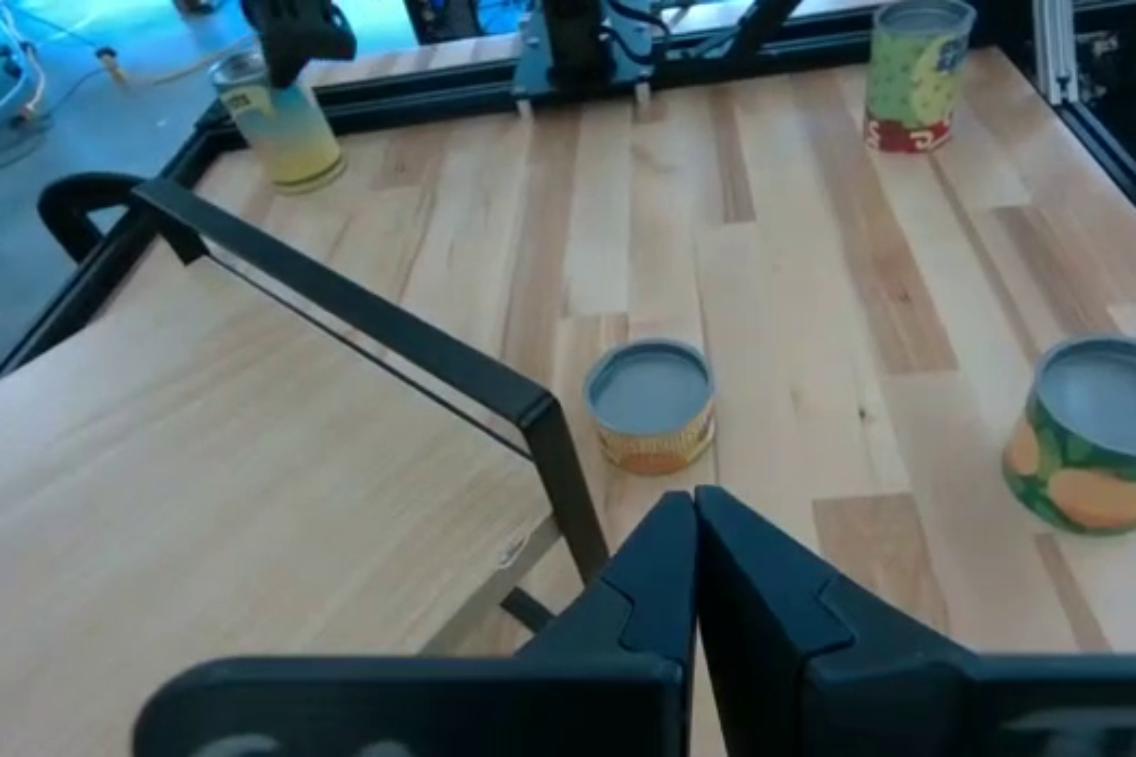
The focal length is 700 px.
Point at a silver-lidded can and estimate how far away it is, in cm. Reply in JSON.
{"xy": [278, 115], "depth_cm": 54.1}
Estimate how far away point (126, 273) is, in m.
0.55
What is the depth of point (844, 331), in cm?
39.6
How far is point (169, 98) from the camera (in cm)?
295.1
